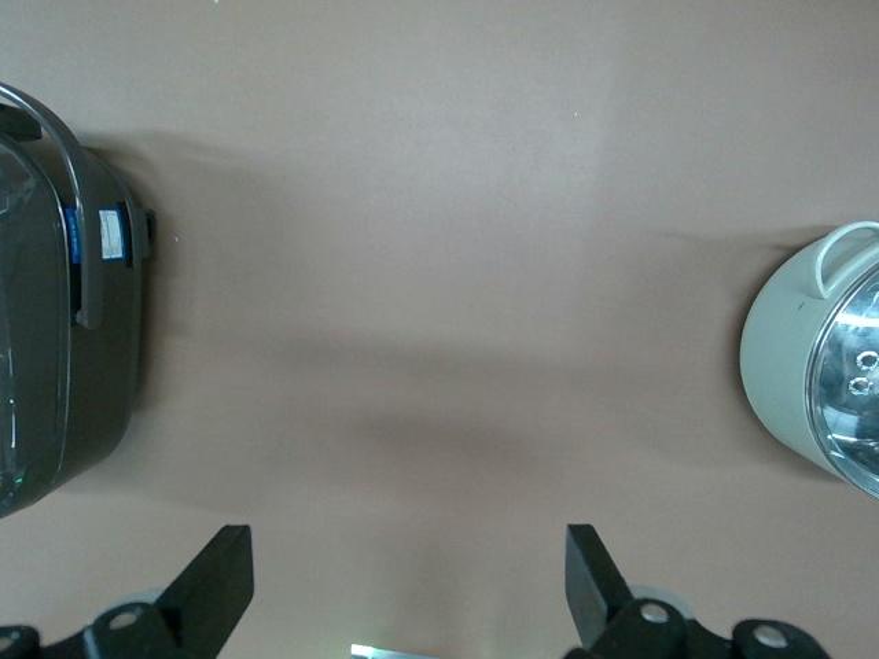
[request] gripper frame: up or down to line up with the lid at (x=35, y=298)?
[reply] Up
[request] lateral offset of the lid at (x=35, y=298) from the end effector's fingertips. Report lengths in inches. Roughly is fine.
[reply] 13 in left
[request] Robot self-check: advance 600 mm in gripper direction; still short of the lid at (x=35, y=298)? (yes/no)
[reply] No
